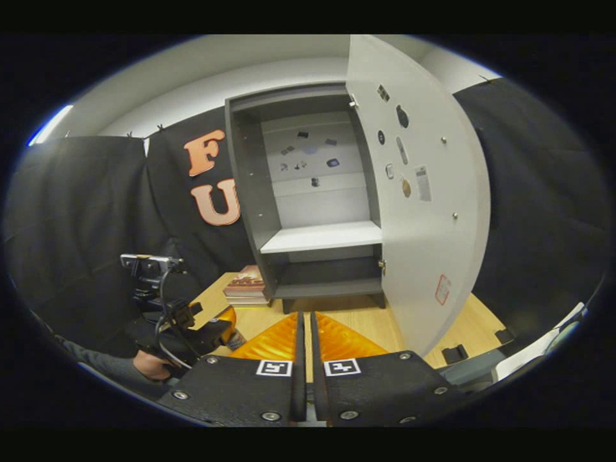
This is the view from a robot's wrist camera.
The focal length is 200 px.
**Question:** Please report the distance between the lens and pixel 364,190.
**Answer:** 816 mm.

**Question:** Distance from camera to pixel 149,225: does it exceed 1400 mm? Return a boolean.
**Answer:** False

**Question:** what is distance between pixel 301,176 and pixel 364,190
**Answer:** 282 mm.

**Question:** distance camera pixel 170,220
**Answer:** 960 mm.

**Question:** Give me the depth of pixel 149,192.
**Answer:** 825 mm.

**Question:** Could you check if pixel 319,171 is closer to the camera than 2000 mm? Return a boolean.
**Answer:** True

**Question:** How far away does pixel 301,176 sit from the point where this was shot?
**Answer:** 818 mm.

